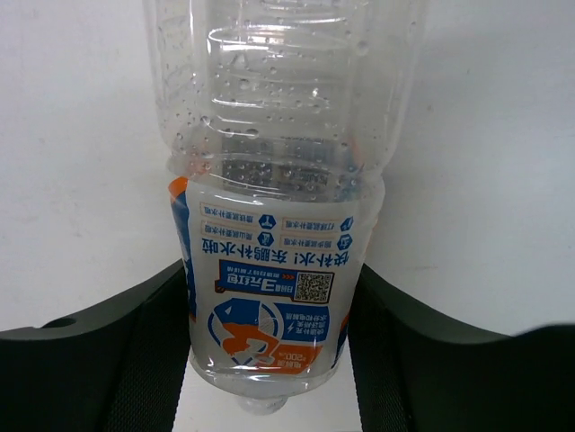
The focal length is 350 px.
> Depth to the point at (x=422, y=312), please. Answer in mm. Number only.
86
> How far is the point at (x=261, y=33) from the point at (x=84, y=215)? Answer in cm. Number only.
12.1
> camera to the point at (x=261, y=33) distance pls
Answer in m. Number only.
0.122
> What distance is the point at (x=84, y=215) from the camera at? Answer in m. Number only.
0.172
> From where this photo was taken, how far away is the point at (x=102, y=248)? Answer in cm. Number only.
18.2
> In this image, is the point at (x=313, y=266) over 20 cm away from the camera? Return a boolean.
false
